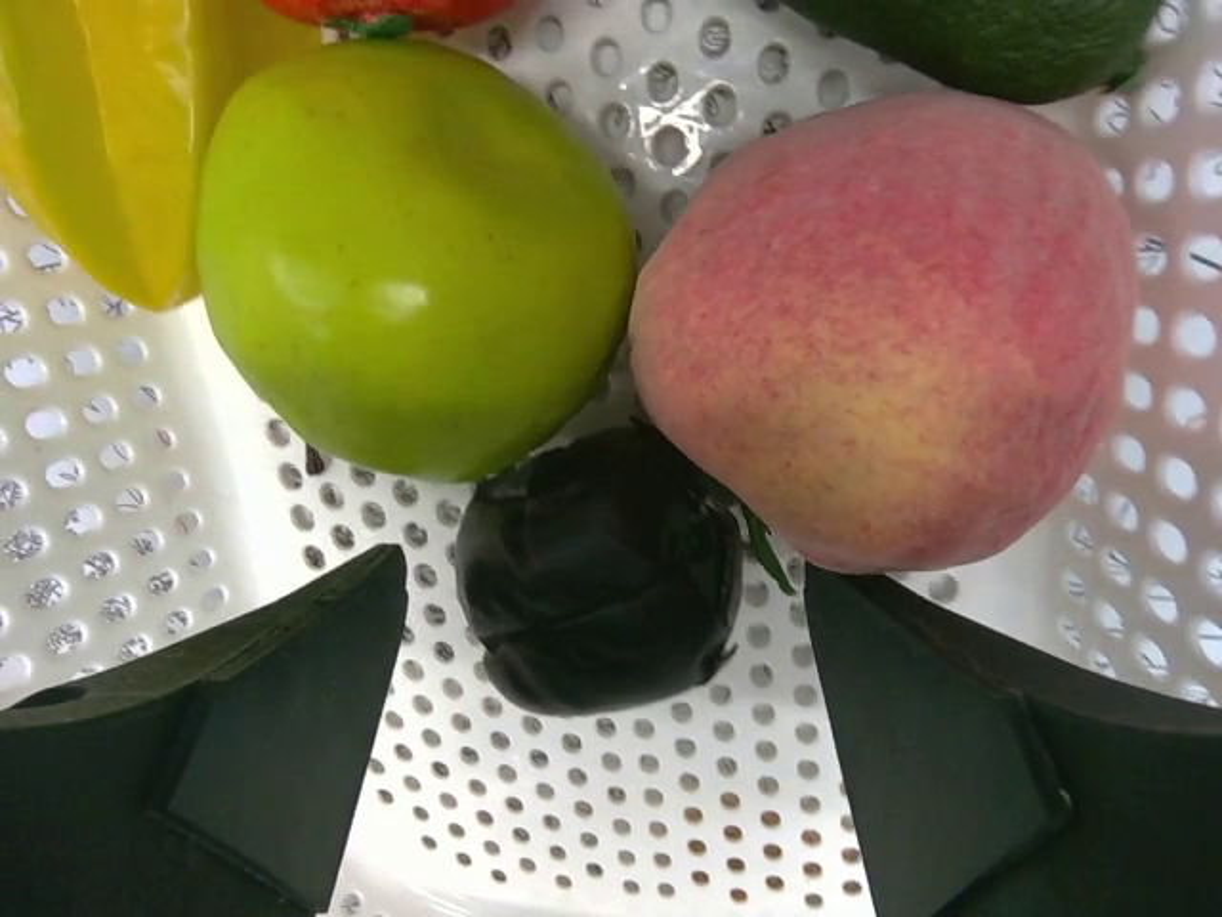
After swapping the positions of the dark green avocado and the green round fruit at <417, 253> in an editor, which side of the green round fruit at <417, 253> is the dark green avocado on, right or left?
Left

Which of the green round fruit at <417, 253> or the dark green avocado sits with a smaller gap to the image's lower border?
The green round fruit

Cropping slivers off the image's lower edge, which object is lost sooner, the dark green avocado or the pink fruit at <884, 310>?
The pink fruit

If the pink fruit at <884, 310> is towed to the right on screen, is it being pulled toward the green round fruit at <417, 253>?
No

